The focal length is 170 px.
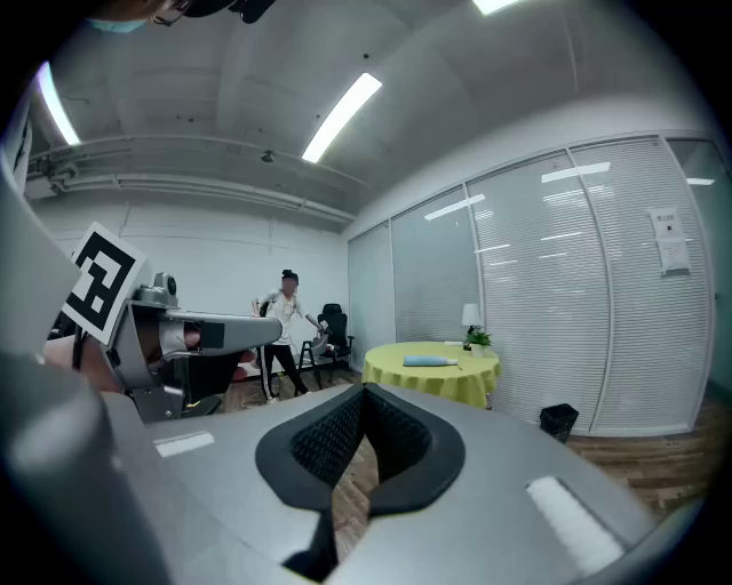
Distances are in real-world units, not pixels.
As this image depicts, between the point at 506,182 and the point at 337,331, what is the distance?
301.2cm

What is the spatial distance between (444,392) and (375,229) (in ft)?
7.81

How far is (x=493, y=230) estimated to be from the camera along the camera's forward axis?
4.378ft

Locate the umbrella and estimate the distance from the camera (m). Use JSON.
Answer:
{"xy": [430, 361], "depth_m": 0.962}

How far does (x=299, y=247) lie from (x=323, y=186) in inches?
50.97

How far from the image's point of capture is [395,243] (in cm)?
227.9

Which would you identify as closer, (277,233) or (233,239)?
(233,239)

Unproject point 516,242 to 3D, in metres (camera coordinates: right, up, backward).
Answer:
(1.288, 0.440, -1.183)

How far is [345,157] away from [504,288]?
2918 mm

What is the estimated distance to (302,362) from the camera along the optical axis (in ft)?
6.40

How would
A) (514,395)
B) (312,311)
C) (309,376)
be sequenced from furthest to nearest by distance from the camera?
(312,311), (309,376), (514,395)

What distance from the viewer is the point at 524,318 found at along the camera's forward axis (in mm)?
1131

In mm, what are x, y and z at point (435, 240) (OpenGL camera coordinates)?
(765, 598, -1815)

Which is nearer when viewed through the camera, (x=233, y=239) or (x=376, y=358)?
(x=376, y=358)

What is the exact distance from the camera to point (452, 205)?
1.65 meters

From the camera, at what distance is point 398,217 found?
7.351ft

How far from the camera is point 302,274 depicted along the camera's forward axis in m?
2.82

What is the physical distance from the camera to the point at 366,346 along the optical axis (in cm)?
266.2
